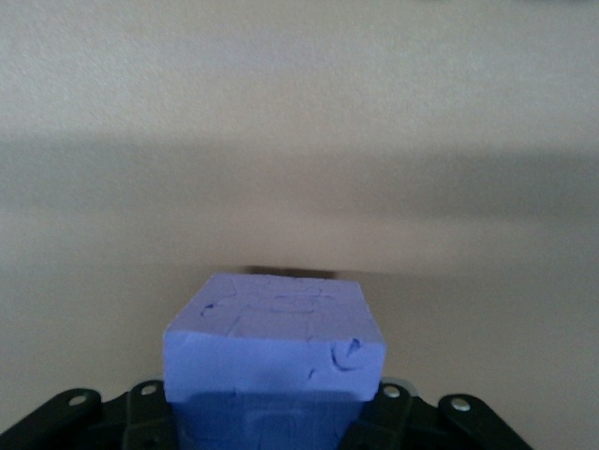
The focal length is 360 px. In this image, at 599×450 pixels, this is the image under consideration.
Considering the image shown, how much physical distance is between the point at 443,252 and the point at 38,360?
0.672ft

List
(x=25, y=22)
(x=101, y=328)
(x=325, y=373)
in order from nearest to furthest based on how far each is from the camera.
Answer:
1. (x=325, y=373)
2. (x=25, y=22)
3. (x=101, y=328)

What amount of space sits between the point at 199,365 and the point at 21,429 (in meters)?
0.047

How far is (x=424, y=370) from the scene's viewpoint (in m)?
0.187

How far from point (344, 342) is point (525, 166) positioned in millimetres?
122

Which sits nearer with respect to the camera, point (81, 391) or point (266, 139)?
point (81, 391)

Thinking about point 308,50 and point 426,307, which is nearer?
point 308,50

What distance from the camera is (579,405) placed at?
19.6 centimetres

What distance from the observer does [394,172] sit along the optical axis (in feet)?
0.523

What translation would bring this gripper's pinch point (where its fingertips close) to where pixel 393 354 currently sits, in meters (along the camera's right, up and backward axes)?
(0.057, -0.002, -0.020)

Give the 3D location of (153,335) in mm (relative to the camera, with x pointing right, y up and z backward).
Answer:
(-73, -52, -177)

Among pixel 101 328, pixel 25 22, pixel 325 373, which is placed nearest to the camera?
pixel 325 373

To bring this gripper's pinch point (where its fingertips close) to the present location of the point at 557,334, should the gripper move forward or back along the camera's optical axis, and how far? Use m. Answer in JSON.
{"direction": "forward", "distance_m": 0.020}

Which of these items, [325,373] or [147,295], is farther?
[147,295]

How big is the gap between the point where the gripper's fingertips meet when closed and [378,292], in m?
0.058

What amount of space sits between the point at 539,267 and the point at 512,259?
0.015 metres

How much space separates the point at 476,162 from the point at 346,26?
80mm

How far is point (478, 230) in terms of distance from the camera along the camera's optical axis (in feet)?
0.551

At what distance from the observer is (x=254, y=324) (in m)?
0.107

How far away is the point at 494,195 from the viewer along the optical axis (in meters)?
0.164

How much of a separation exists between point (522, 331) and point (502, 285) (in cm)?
2.9

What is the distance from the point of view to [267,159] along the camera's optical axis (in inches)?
6.16

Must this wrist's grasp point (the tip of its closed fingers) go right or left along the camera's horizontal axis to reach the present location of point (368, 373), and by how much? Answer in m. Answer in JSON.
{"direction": "right", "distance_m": 0.029}

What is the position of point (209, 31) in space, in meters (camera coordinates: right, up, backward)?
(-0.037, 0.078, -0.142)

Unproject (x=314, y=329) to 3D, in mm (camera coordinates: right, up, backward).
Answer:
(4, -30, -107)

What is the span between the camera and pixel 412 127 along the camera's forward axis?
0.507ft

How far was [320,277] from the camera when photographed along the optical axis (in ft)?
0.563
